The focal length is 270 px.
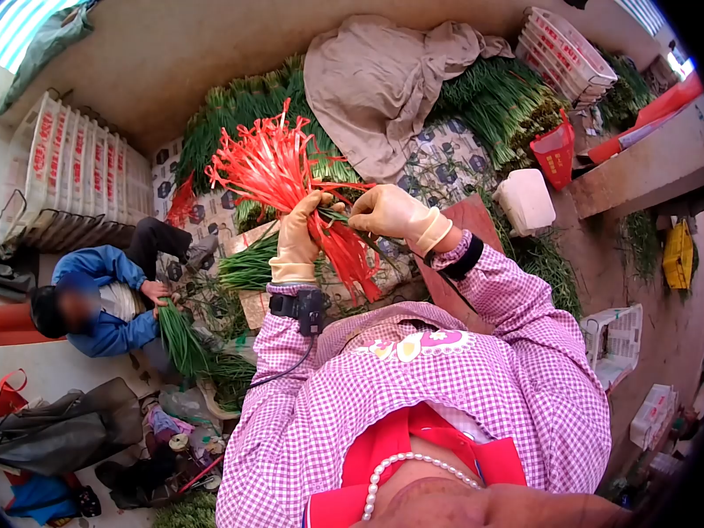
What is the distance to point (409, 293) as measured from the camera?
4.559 ft

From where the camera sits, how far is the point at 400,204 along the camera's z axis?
352 mm

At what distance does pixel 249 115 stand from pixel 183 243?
777 millimetres

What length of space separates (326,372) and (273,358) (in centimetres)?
12.9

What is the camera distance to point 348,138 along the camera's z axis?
51.34 inches

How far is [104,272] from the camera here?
86.2 centimetres

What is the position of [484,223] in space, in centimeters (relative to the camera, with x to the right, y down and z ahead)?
(55.7, -16.5, 103.1)

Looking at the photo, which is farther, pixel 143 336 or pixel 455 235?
pixel 143 336

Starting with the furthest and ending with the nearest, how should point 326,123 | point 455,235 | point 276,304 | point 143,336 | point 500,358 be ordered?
point 326,123, point 143,336, point 276,304, point 455,235, point 500,358

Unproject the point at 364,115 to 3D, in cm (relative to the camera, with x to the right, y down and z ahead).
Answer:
(8.0, -78.8, 129.3)

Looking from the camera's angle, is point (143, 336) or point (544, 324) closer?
point (544, 324)

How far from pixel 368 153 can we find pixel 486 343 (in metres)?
1.237

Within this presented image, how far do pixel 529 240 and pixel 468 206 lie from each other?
62.7 cm

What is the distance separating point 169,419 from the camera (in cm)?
115.8

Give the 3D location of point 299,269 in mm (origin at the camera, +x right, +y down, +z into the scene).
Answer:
(-80, 8, 407)

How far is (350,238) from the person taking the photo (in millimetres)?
436

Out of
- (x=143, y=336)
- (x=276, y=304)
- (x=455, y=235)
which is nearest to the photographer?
(x=455, y=235)

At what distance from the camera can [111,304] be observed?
2.798ft

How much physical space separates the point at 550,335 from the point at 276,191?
44.2cm

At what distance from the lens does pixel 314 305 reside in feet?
1.242

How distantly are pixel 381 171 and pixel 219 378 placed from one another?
136.7 cm

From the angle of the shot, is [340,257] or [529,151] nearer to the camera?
[340,257]

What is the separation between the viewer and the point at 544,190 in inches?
43.86
